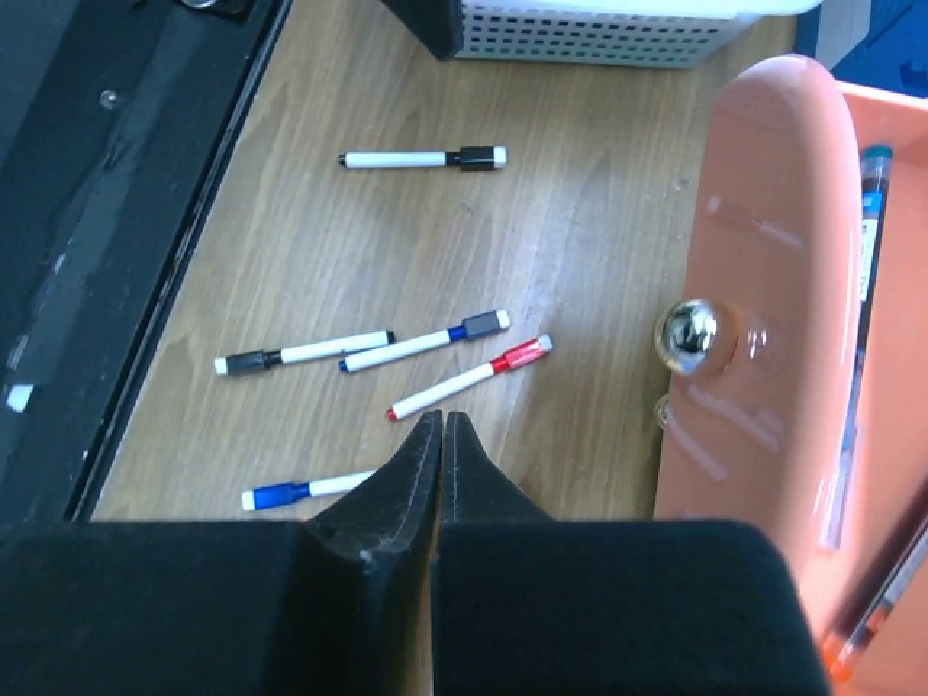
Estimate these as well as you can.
<question>If someone pokes the right side of the chrome knob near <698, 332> from the camera's perspective, does it slide closer or farther with respect to the blue marker near <490, 322>?</question>
<answer>Closer</answer>
<question>Sweeping a vertical line from the image's left edge toward its right, would it reach the blue marker near <490, 322> before the chrome knob?</question>
<answer>Yes</answer>
<question>If a wipe transition reveals the image starting from the left edge, is the gripper revealed before or after the red marker near <540, 347>?</question>
<answer>Before</answer>
